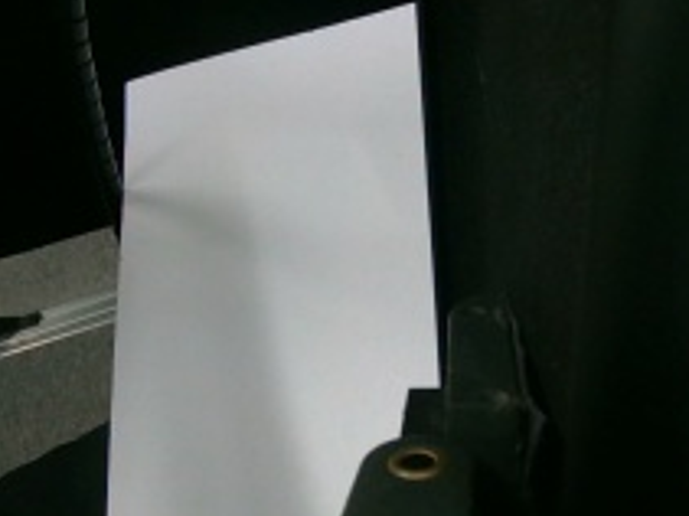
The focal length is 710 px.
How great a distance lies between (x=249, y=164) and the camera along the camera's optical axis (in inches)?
15.37

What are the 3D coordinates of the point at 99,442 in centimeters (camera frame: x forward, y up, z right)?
(41.4, -10.2, -13.2)

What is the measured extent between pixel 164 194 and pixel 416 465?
32.9 centimetres

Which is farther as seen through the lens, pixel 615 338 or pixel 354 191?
pixel 354 191

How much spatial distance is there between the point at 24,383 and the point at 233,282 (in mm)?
1152

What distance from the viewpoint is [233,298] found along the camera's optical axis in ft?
1.001

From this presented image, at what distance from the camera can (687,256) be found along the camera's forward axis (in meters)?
0.047

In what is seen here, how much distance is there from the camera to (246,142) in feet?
1.349

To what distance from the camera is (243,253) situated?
32.8 centimetres

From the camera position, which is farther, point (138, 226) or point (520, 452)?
point (138, 226)

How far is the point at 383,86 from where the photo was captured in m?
0.424

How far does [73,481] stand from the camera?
15.01 inches

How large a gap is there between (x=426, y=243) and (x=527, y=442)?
23.0cm

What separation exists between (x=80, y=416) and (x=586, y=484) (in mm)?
1280

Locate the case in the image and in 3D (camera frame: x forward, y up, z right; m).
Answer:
(602, 164), at (0.047, 0.007, 0.018)

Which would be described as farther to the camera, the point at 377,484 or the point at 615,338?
the point at 377,484

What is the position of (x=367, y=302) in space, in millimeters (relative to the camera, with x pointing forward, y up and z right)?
(280, -17, 10)

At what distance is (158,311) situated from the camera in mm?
310
